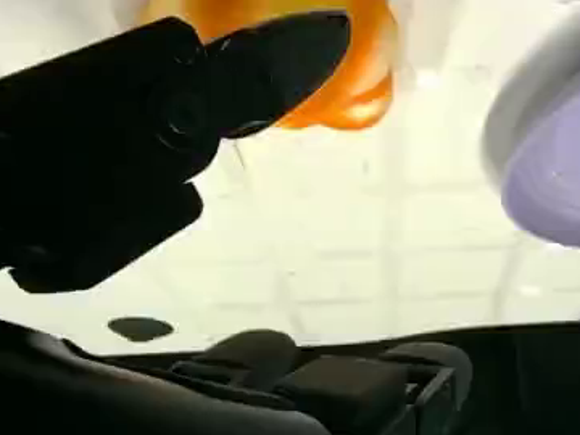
[request] Give the 3D distance separating the point at (508,221) and the point at (558,305). In metres, please.
[reply] About 0.182 m.
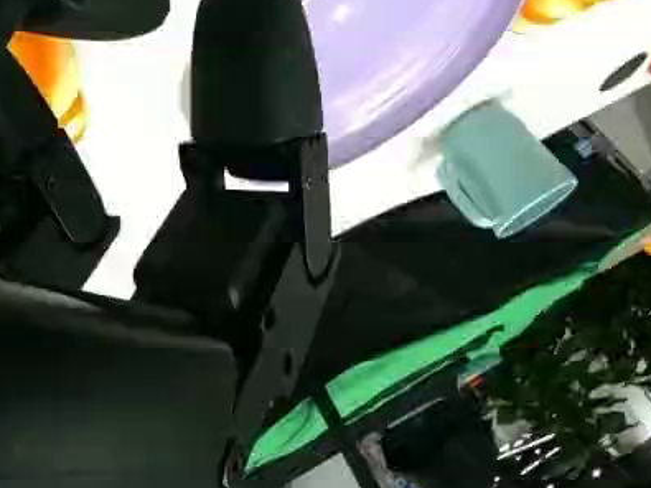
[request] Give the 3D distance separating the point at (584,455) and the point at (376,231). In metres, please.
[reply] About 4.404 m.
